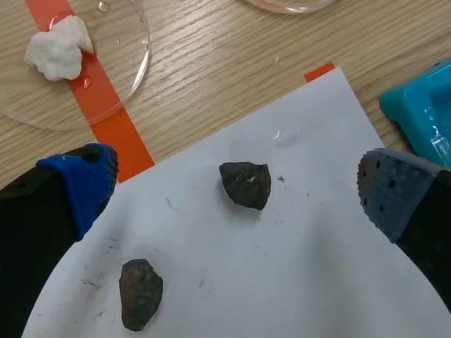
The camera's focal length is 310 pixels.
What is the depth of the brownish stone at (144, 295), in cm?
14.4
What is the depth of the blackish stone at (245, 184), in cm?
14.8
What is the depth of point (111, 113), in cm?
16.1
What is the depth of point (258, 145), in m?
0.17
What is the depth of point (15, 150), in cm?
15.4
